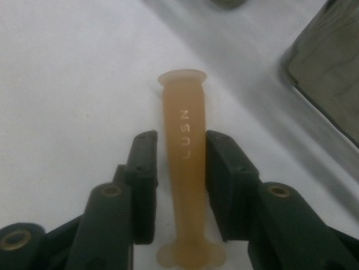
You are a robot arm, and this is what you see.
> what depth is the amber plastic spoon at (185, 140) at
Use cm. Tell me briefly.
I'd say 8.4 cm.
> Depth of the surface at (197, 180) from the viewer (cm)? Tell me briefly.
Looks like 8.4 cm.
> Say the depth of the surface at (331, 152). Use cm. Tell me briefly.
Its depth is about 11.5 cm.
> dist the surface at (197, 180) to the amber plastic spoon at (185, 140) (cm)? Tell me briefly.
~1.4 cm
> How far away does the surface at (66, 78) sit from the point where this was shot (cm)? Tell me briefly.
It's 12.1 cm away.
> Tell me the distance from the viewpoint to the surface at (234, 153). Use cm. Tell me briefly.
Close to 7.7 cm.
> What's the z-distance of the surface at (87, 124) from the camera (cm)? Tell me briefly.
About 11.7 cm.
